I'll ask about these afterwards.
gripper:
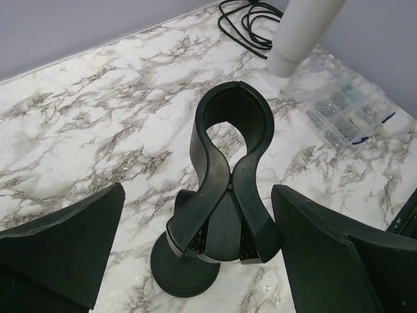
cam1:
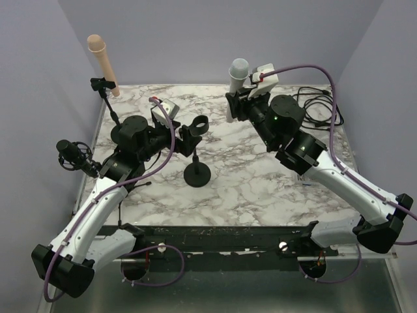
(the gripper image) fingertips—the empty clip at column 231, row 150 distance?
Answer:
about 15 in
